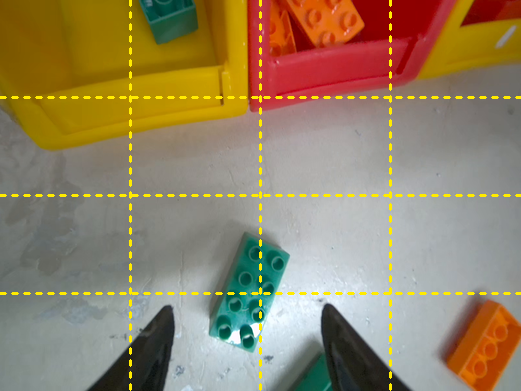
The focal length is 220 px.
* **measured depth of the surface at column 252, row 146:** 16.5 centimetres.
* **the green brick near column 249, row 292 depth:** 14.4 centimetres.
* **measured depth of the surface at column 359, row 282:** 18.1 centimetres.
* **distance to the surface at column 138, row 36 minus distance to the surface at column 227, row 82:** 2.8 centimetres.
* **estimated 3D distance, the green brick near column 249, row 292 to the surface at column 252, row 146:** 9.7 centimetres.
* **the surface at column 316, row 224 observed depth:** 17.5 centimetres.
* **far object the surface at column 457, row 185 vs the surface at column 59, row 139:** The surface at column 457, row 185.
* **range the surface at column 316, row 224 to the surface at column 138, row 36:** 18.3 centimetres.
